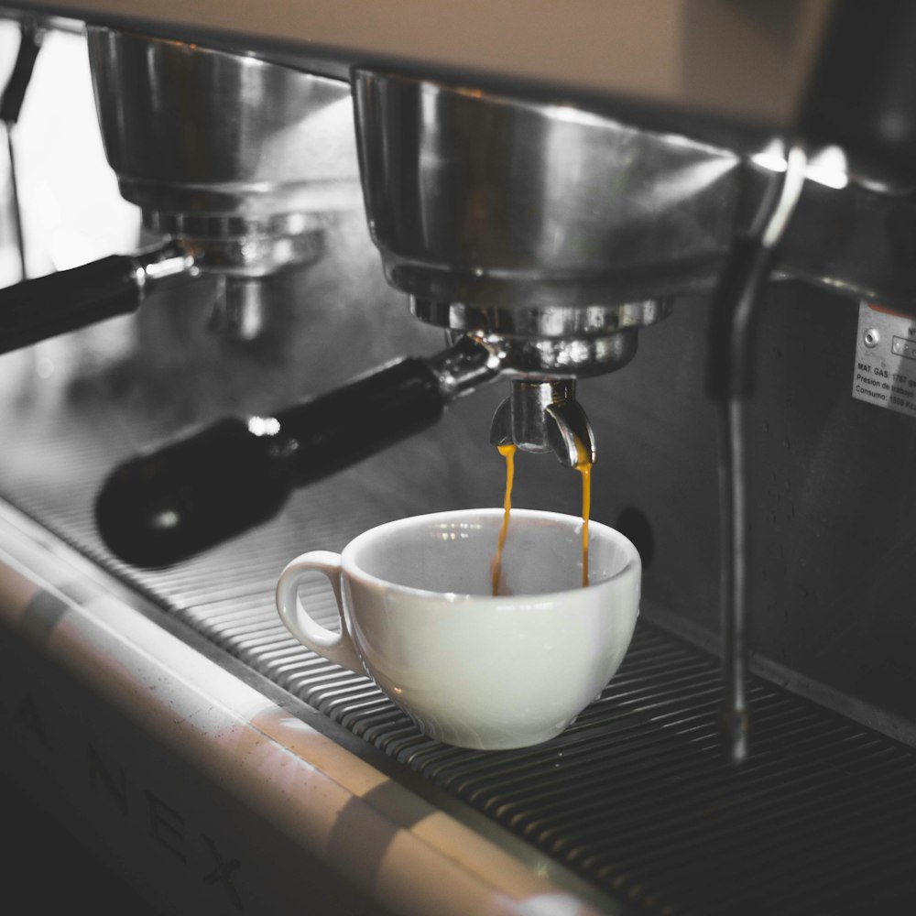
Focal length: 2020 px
Question: Give me the depth of the cup rim located at (448, 515). No need to be exact.
Answer: 695 millimeters

Question: Give me the depth of the black plastic handle grip located at (255, 466). No need to be exact.
Answer: 584 millimeters

Question: Give me the depth of the white ceramic cup located at (472, 627). No need to be exact.
Answer: 612 millimeters

Question: Give me the depth of the spot at (496, 246). No need to be exact.
Answer: 560 millimeters

Question: Give me the depth of the spot at (709, 595). No need to be exact.
Answer: 764 millimeters

